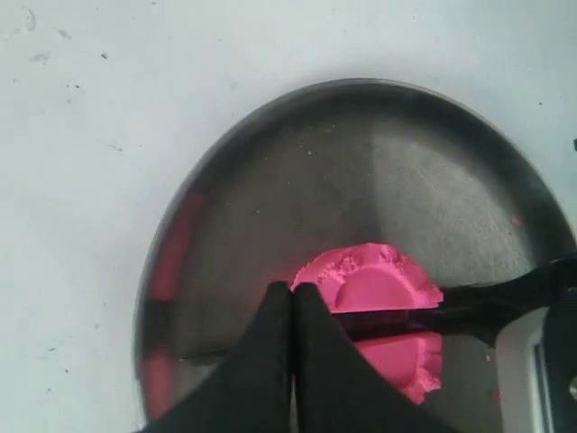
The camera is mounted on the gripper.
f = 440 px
The camera is separated from the pink dough at (375, 287) by 20 centimeters.
The range from the camera to point (267, 73) is 25 centimeters.
Point (123, 391) lies at roughly 19 centimeters from the camera.
Measured from the camera, the farther of point (258, 100) and point (151, 311) is point (258, 100).
A string stretched from point (258, 100) to point (267, 73) would measure 2 centimeters.
